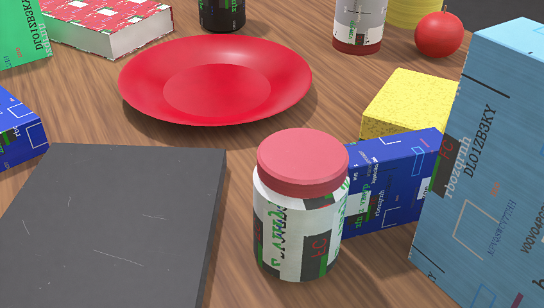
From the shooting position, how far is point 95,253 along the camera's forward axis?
0.326 metres

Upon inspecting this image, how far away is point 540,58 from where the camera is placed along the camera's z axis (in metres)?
0.222

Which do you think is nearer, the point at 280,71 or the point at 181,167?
the point at 181,167

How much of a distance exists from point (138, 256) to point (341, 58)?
398mm

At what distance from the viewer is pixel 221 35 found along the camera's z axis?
61.4 cm

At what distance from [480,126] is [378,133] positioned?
0.189 meters

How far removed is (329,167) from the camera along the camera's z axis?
287 millimetres

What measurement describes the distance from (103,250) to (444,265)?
23.3 centimetres

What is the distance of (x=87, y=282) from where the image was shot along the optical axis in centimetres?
30.7

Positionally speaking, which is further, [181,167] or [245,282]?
[181,167]

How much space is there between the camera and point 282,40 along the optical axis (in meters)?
0.660

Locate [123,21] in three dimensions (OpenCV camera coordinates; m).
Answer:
(-0.191, -0.170, 0.612)

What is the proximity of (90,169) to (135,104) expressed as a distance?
10.1 cm

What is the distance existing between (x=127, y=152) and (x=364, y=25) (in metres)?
0.345

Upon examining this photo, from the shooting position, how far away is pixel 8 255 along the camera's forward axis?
323 mm

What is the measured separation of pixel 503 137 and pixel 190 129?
1.018ft

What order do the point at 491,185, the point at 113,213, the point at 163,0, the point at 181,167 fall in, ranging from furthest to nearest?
the point at 163,0, the point at 181,167, the point at 113,213, the point at 491,185

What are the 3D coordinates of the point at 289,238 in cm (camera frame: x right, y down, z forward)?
(1.1, 5.4, 30.2)

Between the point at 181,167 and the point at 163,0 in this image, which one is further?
the point at 163,0

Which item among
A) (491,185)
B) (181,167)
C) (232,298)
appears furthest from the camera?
(181,167)

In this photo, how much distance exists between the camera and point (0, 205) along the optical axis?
1.282 feet

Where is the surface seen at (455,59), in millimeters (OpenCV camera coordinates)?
(241, -124, 624)

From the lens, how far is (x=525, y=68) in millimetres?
229
